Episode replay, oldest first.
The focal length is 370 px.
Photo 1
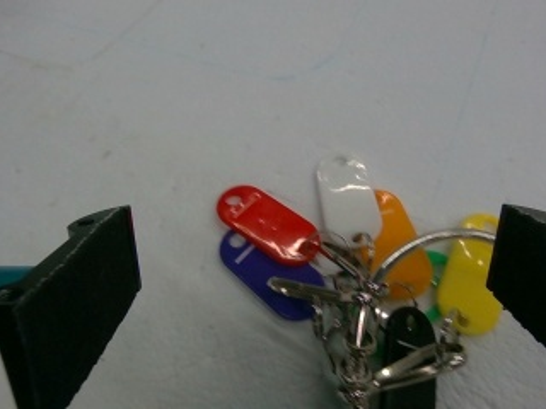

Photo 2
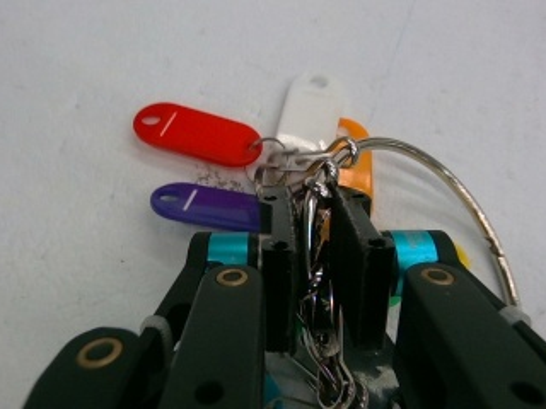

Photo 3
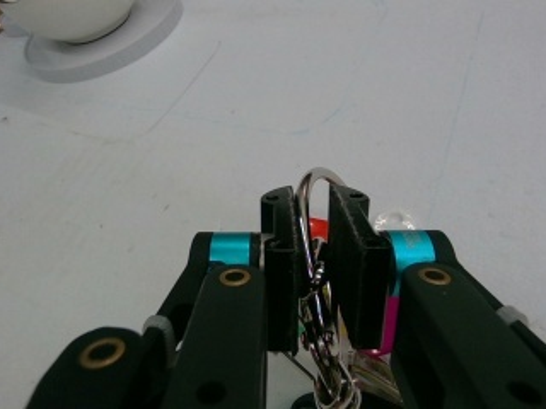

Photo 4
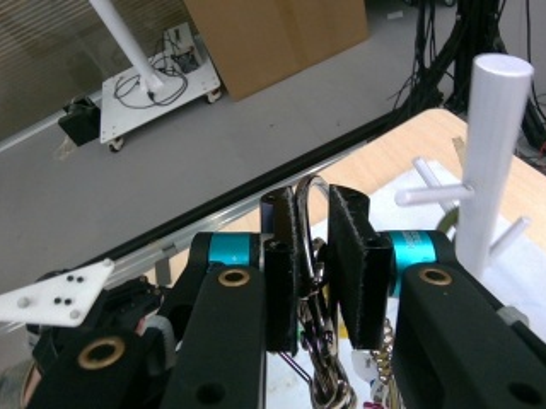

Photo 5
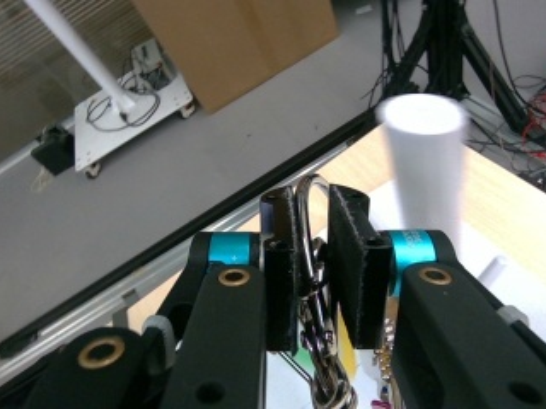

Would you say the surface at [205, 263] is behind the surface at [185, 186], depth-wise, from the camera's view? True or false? False.
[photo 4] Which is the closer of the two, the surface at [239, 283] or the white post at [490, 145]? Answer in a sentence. Out of the surface at [239, 283] and the white post at [490, 145], closest to the camera is the surface at [239, 283].
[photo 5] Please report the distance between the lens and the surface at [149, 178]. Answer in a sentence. From the lens, the surface at [149, 178] is about 1669 mm away.
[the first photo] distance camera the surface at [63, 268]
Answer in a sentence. The camera is separated from the surface at [63, 268] by 65 mm.
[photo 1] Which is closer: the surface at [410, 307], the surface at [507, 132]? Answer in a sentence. From the camera's viewpoint, the closer of the surface at [410, 307] and the surface at [507, 132] is the surface at [410, 307].
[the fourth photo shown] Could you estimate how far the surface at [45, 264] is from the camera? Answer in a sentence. The depth of the surface at [45, 264] is 1549 mm.
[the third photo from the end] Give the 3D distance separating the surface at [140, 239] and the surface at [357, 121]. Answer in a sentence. The actual distance between the surface at [140, 239] and the surface at [357, 121] is close to 154 mm.
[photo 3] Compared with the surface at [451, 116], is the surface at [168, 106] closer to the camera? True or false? False.
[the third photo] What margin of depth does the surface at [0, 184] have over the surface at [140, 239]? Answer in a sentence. The difference in camera distance, the surface at [0, 184] minus the surface at [140, 239], is 60 mm.
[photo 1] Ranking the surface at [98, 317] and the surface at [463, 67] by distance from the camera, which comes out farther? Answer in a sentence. Comparing the surface at [98, 317] with the surface at [463, 67], the object at greater depth is the surface at [463, 67].
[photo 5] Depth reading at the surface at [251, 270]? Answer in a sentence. The range from the camera to the surface at [251, 270] is 73 mm.
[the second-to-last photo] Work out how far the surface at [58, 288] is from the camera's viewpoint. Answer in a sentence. The surface at [58, 288] lies at roughly 277 mm from the camera.
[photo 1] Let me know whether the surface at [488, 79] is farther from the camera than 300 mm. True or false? False.
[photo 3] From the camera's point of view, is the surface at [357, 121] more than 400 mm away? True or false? False.
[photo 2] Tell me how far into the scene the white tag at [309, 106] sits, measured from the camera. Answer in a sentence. The distance between the lens and the white tag at [309, 106] is 145 mm.
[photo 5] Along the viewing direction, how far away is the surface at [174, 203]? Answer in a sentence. The surface at [174, 203] has a depth from the camera of 1512 mm.
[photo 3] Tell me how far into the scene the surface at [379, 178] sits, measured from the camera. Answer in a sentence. The camera sees the surface at [379, 178] at a depth of 210 mm.
